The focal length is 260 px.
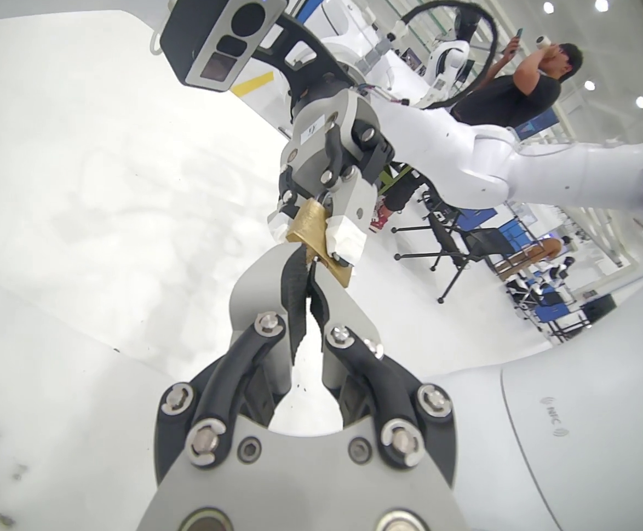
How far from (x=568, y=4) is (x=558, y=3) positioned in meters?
0.132

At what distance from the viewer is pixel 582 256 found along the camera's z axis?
13.295ft

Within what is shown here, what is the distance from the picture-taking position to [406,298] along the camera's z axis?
2.112 meters

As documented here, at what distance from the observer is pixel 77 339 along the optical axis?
172 mm

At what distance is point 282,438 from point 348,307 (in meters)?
0.052

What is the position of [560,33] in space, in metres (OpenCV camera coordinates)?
(3.499, -3.381, 3.468)

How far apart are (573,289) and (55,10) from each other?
658.0cm

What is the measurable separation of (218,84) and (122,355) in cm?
19.9

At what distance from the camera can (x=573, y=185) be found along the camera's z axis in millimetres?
359

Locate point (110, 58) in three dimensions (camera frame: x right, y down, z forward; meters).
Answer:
(-0.307, -0.302, 0.343)

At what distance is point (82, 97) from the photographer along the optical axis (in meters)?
0.280

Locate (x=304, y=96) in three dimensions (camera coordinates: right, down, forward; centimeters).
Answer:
(-1.2, -12.7, 19.3)

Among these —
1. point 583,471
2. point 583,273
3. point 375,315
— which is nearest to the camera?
point 583,471

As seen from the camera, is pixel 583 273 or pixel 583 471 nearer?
pixel 583 471

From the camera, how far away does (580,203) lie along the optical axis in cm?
37.1

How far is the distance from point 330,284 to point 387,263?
85.38 inches

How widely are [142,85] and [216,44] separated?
1.184 feet

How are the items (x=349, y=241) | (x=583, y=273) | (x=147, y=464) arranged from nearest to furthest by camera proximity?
(x=349, y=241) < (x=147, y=464) < (x=583, y=273)

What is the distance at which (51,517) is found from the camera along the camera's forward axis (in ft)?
0.382

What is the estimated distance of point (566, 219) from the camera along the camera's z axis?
4047 millimetres

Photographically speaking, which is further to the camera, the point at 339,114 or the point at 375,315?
the point at 375,315

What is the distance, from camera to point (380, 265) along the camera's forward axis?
6.888ft

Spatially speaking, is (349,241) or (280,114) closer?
(349,241)
